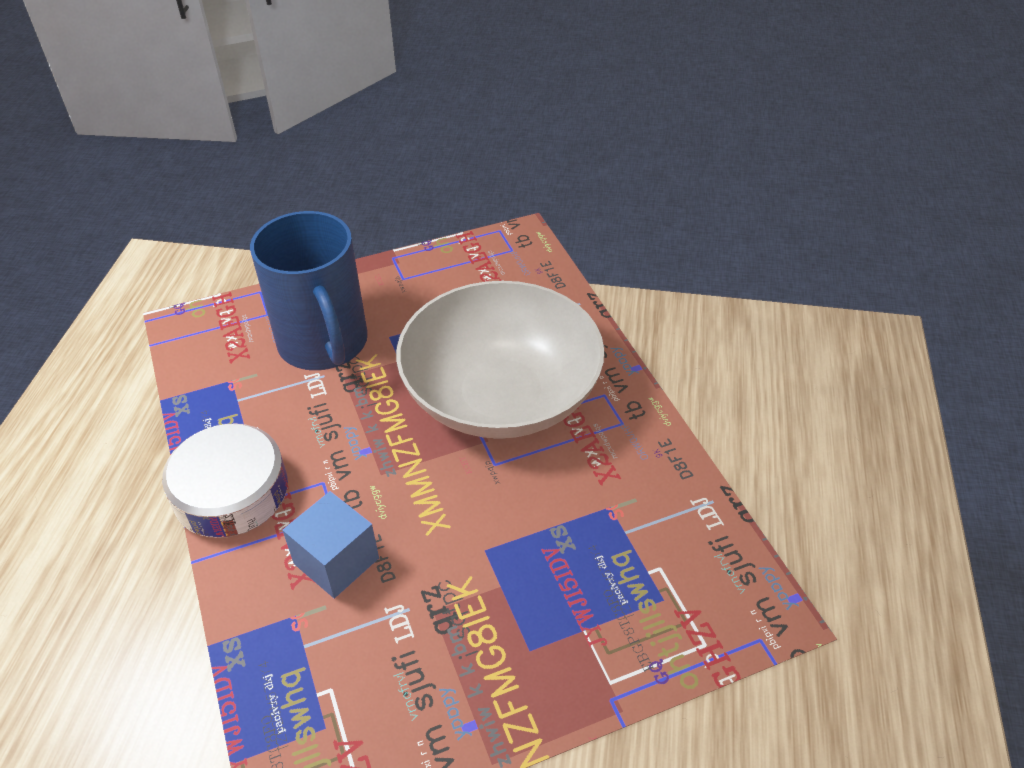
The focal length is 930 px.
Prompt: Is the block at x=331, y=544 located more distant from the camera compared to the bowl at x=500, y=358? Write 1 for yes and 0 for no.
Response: 0

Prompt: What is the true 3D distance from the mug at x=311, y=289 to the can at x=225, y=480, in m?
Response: 0.161m

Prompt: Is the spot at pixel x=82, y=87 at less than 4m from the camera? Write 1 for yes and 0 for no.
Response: 1

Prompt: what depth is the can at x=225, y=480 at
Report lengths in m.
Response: 0.666m

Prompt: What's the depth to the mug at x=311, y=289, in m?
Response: 0.724m

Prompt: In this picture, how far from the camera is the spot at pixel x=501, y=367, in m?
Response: 0.783m

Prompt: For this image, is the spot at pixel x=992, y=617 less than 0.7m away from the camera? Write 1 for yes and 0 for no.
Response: 0

